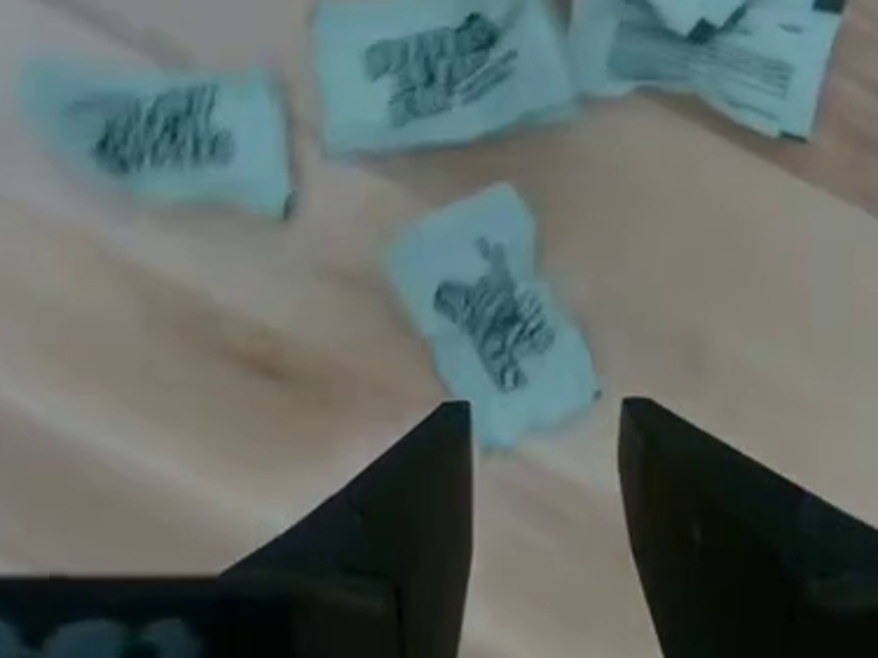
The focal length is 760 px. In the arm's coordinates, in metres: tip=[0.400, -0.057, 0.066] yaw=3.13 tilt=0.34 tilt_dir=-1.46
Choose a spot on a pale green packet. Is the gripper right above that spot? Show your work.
Pale green packet: pixel (752, 71)
Where the gripper would land: (541, 380)
Gap right in the picture: about 0.049 m
Gap up in the picture: about 0.073 m
Picture right, in the arm's axes = (cos(yaw), sin(yaw)) = (cos(3.13), sin(3.13)) = (-1.000, 0.012)
Picture up, in the arm's axes = (-sin(yaw), cos(yaw)) = (-0.012, -1.000)
Move = gap right * picture right + gap up * picture up = 0.049 * (-1.000, 0.012) + 0.073 * (-0.012, -1.000) = (-0.050, -0.072) m
Target = tip + move = (0.400, -0.057) + (-0.050, -0.072) = (0.350, -0.129) m
Distance to move = sqrt((-0.050)^2 + (-0.072)^2) = 0.088 m
Lined up (within 0.02 m)? 0.088 >= 0.02, so no
